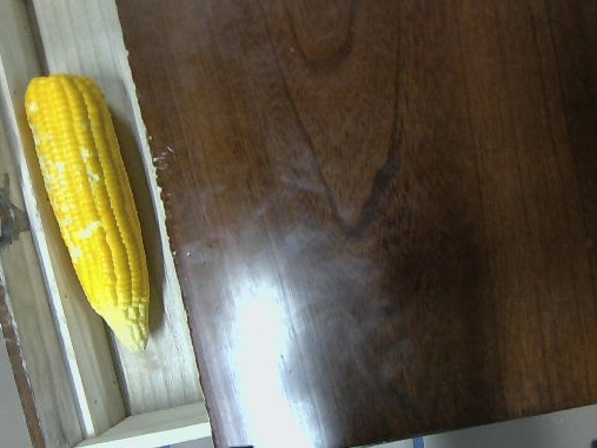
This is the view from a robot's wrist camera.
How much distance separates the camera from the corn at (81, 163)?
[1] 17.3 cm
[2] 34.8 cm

[2] 34.8 cm

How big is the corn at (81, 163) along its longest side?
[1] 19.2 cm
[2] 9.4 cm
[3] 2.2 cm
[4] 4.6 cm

[1] 19.2 cm

